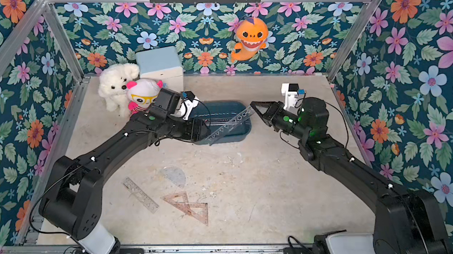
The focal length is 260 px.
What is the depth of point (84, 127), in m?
1.06
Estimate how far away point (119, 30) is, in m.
1.08
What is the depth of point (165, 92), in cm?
69.0
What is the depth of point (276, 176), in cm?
92.7
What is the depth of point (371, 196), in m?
0.49
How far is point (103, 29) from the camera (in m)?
1.08
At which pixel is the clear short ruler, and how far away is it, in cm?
(151, 205), 86.0 cm
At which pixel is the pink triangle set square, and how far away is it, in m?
(179, 200), 0.871 m
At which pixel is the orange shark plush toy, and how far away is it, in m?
(252, 33), 0.985 m
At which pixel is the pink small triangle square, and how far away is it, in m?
(199, 210), 0.848 m
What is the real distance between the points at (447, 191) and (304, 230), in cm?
39.2
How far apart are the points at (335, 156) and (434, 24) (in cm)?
51.7
